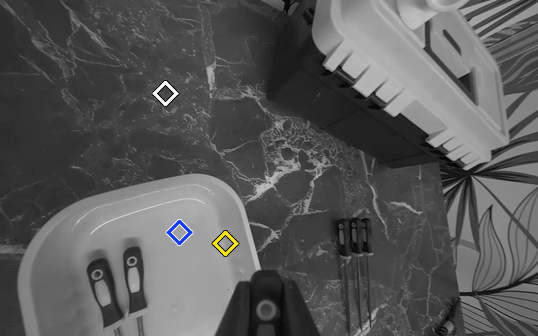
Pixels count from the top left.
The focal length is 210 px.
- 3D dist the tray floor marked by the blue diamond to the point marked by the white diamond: 159 millimeters
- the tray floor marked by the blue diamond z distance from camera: 233 millimeters
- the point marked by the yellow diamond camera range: 252 millimeters
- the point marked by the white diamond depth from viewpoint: 257 millimeters
